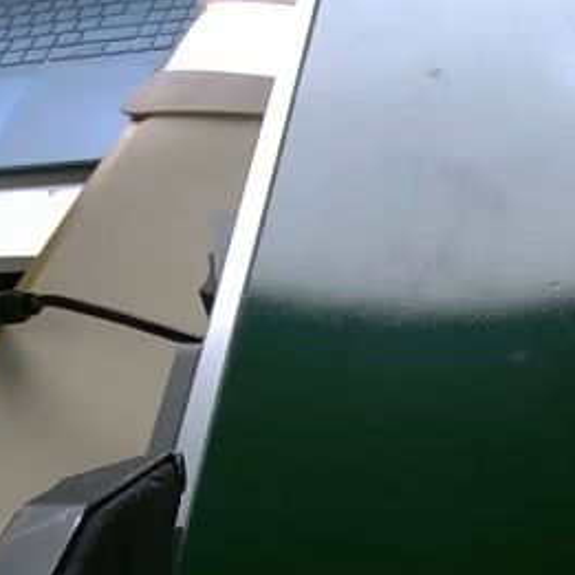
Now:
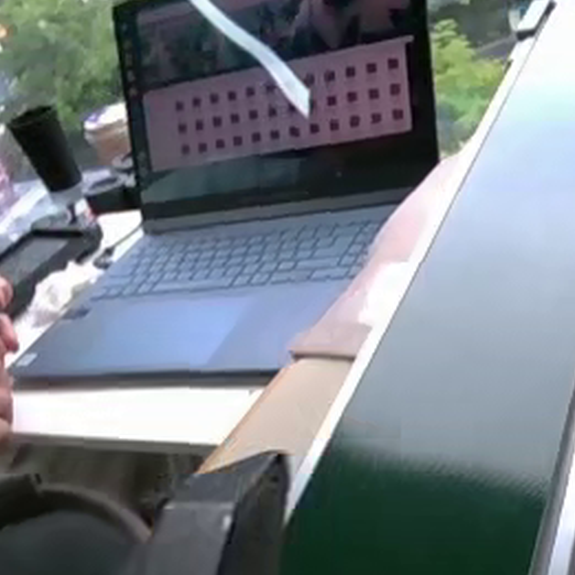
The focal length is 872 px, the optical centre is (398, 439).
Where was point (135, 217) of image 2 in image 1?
out of view
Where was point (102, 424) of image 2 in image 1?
out of view
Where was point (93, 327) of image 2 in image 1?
out of view
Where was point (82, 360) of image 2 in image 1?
out of view
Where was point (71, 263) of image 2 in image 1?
out of view
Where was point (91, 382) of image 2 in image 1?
out of view
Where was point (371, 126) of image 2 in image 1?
out of view
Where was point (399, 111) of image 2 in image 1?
out of view
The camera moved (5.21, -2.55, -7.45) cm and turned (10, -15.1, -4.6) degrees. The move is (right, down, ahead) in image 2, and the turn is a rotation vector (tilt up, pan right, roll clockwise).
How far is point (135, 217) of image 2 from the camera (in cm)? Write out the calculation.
Same point in image 1: out of view, so can't triangulate
Depth ≈ 93.4 cm
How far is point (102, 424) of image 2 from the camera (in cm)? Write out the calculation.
Same point in image 1: out of view, so can't triangulate
Depth ≈ 62.7 cm
